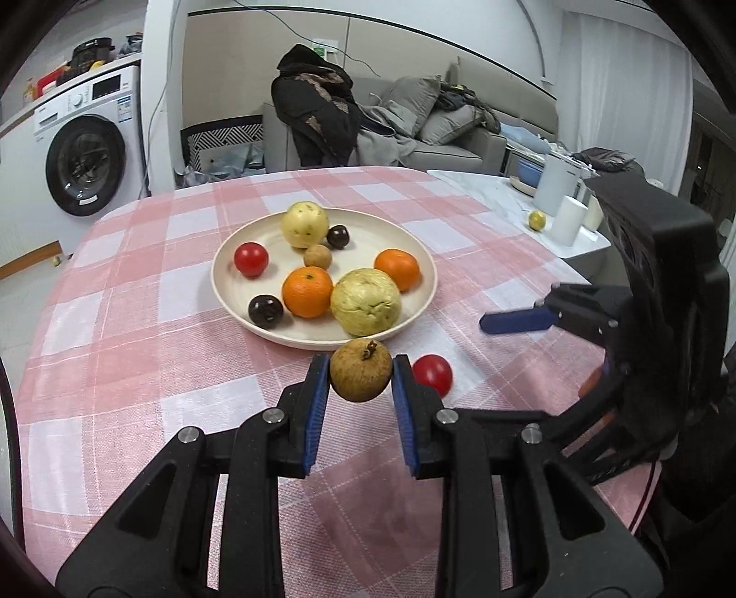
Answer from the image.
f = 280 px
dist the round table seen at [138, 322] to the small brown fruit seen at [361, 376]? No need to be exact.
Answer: Estimated: 21 cm.
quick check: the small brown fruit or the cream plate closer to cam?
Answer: The small brown fruit is closer to the camera.
